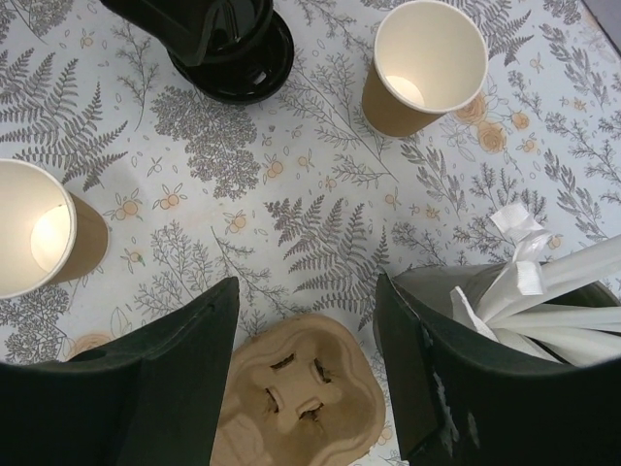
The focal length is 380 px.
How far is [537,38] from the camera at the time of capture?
1.292ft

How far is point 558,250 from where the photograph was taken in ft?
1.220

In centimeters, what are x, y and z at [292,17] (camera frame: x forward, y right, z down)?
(36.4, -1.8, -21.1)

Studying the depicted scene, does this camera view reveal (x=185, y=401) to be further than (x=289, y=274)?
No

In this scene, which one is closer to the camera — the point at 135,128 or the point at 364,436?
the point at 364,436

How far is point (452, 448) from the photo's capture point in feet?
0.236

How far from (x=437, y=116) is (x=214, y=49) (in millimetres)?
173

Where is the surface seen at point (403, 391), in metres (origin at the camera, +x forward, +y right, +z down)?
(0.108, 0.026, 0.044)

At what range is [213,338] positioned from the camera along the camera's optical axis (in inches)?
4.41

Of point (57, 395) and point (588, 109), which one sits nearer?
point (57, 395)

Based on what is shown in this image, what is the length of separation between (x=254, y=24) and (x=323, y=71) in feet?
0.344

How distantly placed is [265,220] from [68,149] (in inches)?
7.11

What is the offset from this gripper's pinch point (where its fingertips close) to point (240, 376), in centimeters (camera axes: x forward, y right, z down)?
(11.3, -4.7, 7.7)

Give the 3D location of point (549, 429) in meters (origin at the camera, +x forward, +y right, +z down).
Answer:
(0.048, 0.030, 0.024)

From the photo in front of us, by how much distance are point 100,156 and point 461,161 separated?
33.2 cm

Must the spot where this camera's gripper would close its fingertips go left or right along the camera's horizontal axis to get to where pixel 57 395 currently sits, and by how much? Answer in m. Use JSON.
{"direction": "left", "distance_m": 0.030}

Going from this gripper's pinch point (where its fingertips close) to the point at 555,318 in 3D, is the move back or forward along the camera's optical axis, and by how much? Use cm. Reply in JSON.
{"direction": "forward", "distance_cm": 6.8}

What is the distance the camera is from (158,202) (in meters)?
0.332

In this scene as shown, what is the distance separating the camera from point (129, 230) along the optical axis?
0.326 metres

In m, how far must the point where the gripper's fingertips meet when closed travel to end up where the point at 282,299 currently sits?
0.192

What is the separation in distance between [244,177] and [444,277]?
0.628ft

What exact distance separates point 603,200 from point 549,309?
0.240 meters

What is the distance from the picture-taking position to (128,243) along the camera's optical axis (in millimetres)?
325

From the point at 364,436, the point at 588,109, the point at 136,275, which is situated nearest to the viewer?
the point at 364,436

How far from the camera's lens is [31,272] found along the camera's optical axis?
0.298 meters

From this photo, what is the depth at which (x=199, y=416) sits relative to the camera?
98 mm

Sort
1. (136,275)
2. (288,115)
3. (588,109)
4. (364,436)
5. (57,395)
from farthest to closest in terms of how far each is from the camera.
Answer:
(588,109)
(288,115)
(136,275)
(364,436)
(57,395)
